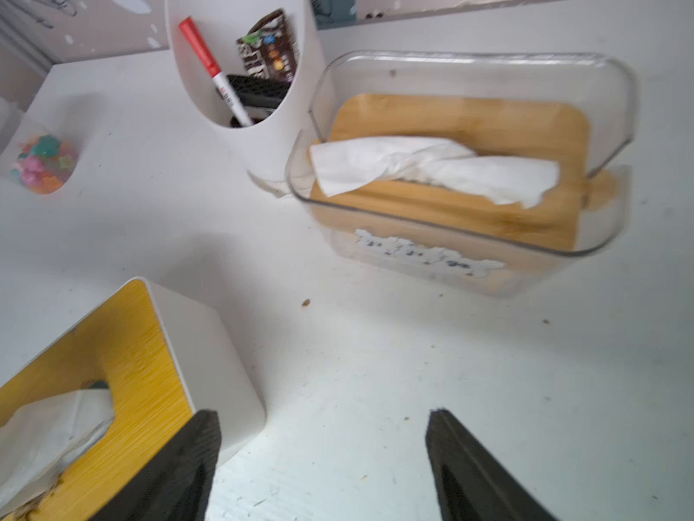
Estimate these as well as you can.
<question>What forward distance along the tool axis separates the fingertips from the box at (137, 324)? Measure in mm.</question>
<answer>97mm.</answer>
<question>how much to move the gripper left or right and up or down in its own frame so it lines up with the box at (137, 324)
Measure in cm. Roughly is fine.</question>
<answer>Left: 13cm, down: 4cm.</answer>
